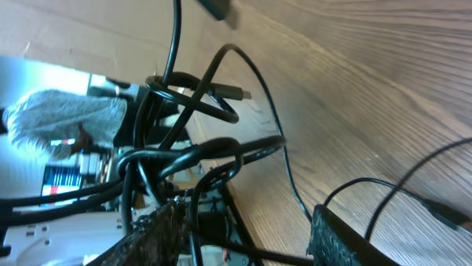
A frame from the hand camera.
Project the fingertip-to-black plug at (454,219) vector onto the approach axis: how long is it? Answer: 108 mm
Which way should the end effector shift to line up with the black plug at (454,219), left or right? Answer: right
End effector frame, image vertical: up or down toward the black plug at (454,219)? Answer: down
